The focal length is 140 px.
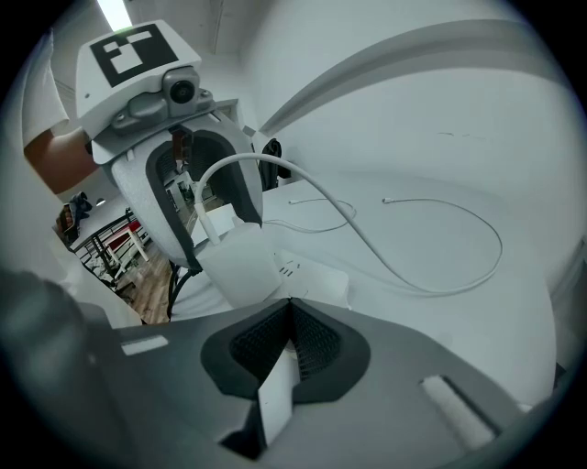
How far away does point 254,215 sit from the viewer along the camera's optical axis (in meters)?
0.117

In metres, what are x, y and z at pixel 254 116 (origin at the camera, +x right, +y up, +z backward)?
(-0.627, 1.850, -1.830)

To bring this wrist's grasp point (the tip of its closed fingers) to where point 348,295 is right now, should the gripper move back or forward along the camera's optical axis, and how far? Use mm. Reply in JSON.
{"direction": "forward", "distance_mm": 39}

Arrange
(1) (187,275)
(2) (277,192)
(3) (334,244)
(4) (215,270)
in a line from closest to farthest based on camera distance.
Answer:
1. (4) (215,270)
2. (1) (187,275)
3. (3) (334,244)
4. (2) (277,192)

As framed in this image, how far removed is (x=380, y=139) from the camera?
70.0cm

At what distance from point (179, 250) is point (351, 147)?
3.868 ft

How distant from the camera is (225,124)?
0.100 metres

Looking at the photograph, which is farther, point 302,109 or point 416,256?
point 302,109

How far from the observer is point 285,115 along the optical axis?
4.657ft

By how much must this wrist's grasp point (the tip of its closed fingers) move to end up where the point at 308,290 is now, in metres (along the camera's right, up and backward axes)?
(0.022, -0.007, -0.022)

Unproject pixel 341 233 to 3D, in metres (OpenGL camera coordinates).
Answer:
(0.095, -0.006, -0.260)

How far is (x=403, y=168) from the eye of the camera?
2.154 ft

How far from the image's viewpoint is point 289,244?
268mm

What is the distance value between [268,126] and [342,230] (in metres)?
2.232

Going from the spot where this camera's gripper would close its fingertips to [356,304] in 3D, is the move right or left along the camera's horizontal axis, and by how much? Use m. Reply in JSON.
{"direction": "right", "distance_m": 0.076}

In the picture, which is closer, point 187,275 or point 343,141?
point 187,275

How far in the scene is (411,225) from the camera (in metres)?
0.225

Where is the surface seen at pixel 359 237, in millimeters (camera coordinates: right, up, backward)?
(120, -14, -236)

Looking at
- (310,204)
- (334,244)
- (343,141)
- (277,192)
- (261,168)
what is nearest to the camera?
(334,244)

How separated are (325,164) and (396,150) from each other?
687 millimetres

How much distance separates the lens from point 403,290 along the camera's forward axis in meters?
0.127

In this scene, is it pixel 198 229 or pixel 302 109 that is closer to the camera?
pixel 198 229

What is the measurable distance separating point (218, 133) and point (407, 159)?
94.8cm

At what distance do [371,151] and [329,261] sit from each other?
958mm

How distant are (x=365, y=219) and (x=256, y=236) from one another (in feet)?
0.858

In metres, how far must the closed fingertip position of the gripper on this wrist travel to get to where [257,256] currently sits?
0.039

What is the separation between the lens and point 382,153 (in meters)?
0.728
